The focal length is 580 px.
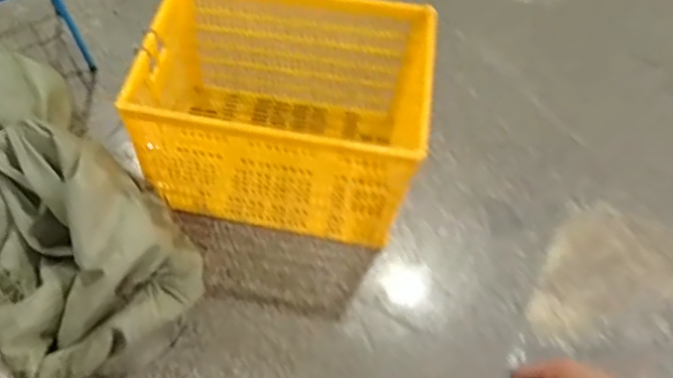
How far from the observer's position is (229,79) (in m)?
1.76

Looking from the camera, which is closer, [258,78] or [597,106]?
[258,78]

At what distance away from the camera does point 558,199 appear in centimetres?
168.4

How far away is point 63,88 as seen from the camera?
5.066 feet

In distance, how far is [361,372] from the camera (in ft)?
4.50

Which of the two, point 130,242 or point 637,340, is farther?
point 637,340

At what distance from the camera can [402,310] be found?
146.4 centimetres

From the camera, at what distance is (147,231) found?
1298 millimetres

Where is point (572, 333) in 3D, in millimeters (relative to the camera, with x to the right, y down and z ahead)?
(543, 342, 1485)

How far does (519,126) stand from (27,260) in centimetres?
146.1

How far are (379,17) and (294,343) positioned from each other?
33.43 inches

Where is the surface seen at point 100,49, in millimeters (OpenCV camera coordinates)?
(-817, -487, 1888)

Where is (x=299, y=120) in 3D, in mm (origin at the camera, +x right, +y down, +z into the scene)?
(-117, -206, 1733)

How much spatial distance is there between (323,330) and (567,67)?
1.23m

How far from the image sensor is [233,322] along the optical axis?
4.568 ft

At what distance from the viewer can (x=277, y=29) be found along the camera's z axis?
5.314ft

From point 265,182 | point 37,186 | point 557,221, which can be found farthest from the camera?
point 557,221

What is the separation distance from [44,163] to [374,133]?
3.115ft

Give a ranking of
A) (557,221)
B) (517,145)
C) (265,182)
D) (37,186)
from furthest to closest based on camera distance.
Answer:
(517,145), (557,221), (265,182), (37,186)

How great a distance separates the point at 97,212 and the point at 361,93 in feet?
2.82

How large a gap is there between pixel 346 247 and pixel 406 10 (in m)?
0.61

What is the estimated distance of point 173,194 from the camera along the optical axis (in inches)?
58.76

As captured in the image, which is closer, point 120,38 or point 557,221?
point 557,221
